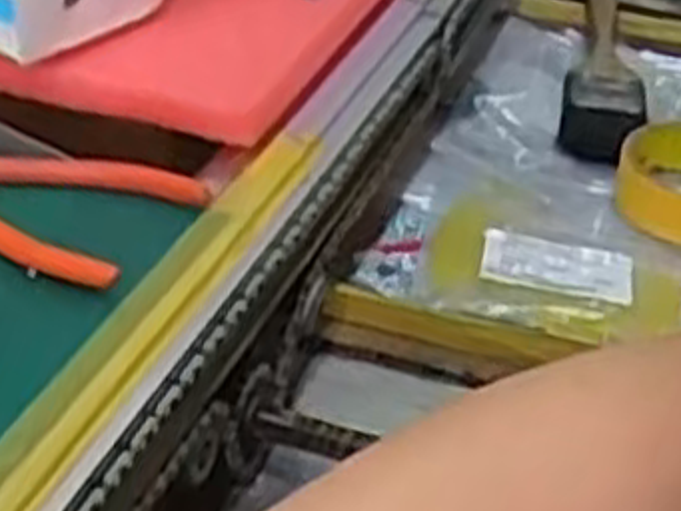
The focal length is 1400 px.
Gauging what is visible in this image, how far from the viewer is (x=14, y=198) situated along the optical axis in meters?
0.56

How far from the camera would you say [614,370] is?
35.2 centimetres

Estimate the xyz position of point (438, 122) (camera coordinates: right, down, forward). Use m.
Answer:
(0.055, -0.074, 0.785)

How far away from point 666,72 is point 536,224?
0.18 metres

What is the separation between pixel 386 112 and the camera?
65.3 cm

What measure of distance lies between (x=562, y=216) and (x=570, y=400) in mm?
389

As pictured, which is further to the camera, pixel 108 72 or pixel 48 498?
pixel 108 72

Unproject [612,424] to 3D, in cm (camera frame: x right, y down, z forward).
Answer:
(6.6, 4.1, 34.2)

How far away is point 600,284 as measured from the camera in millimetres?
682

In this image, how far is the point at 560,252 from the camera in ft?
2.28

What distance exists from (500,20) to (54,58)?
372mm

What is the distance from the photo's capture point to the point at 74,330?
1.674 feet

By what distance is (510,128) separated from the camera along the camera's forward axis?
780 millimetres

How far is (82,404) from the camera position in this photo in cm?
46.5

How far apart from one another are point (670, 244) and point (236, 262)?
0.26m

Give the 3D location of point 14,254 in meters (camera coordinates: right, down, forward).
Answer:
(-0.120, 0.000, 0.518)

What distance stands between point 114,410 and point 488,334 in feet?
0.76

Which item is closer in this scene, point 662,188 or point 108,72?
point 108,72

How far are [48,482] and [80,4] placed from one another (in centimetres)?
23.1

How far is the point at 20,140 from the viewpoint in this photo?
1.912 feet

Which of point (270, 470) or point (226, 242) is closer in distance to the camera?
point (226, 242)

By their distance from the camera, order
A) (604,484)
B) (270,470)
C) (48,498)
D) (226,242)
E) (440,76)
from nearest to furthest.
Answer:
(604,484)
(48,498)
(226,242)
(270,470)
(440,76)

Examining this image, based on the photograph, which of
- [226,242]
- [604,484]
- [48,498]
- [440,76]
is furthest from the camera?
[440,76]
